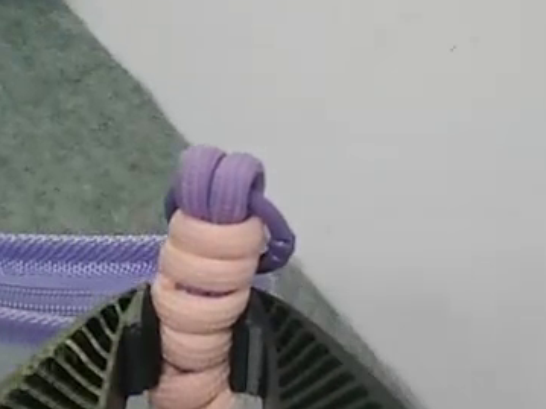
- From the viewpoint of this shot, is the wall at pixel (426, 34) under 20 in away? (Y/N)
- Y
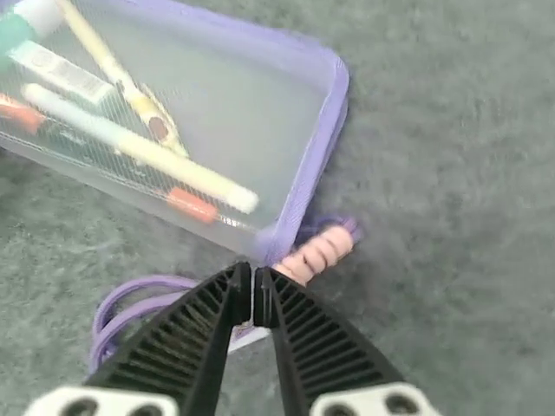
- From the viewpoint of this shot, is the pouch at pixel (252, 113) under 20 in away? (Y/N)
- Y
